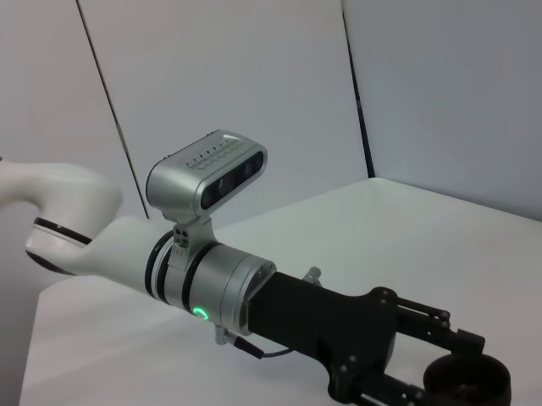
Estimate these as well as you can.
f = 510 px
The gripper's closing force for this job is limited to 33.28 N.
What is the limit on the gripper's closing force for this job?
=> The closing force is limited to 33.28 N.
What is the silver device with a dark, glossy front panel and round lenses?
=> A camera
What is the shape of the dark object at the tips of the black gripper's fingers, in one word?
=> Cylindrical
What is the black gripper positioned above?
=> The black gripper is above a white tabletop.
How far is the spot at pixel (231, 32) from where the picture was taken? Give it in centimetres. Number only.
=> 79.4
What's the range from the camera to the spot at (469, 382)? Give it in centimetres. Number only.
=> 33.5
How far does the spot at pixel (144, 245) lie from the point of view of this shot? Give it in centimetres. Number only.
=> 39.1
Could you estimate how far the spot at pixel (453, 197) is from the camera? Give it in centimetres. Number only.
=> 75.9
